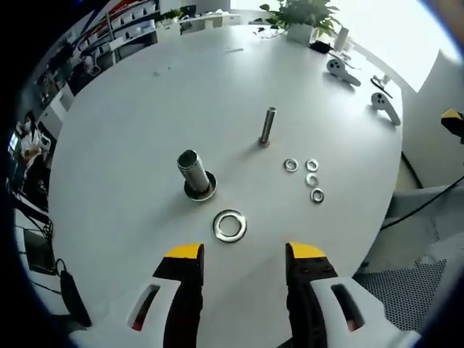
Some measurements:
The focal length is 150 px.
The washer at <229, 213> lies at roughly 16.2 centimeters from the camera.
The washer at <229, 213> has a width of 3.6 centimeters.
